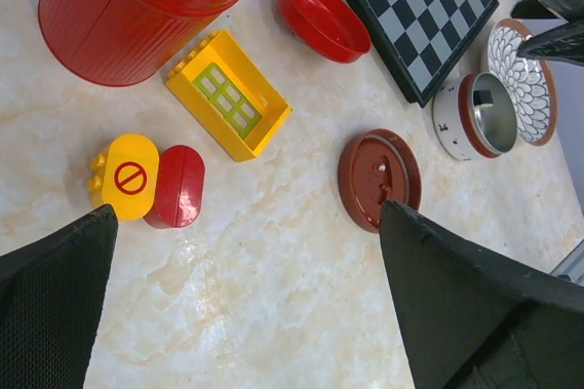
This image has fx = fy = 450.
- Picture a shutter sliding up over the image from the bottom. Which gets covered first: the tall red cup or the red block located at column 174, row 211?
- The red block
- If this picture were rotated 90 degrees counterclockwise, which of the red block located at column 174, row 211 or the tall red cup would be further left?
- The tall red cup
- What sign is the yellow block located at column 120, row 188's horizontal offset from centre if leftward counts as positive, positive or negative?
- Positive
